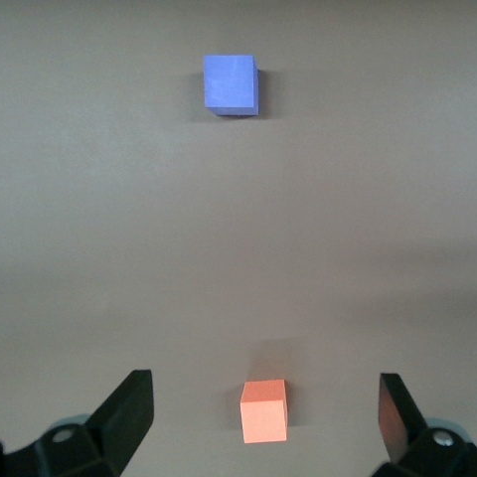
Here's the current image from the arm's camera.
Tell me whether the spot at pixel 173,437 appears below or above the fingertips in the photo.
below

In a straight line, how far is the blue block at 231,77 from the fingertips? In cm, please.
39.4 centimeters

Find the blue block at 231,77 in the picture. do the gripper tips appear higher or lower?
lower

